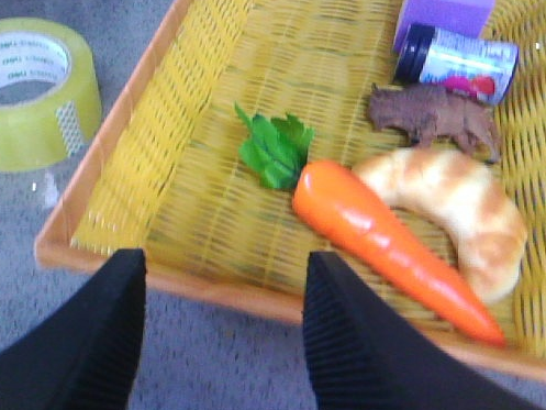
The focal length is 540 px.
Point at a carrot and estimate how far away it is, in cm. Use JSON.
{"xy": [333, 200], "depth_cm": 31.0}
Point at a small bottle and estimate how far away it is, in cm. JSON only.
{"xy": [475, 68], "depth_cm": 39.0}
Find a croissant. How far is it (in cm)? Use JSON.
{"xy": [443, 186], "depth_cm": 32.2}
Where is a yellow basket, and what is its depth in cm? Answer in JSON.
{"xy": [277, 26], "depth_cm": 46.0}
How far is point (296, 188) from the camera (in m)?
0.334
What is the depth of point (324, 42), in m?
0.453
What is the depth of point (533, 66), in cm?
40.7
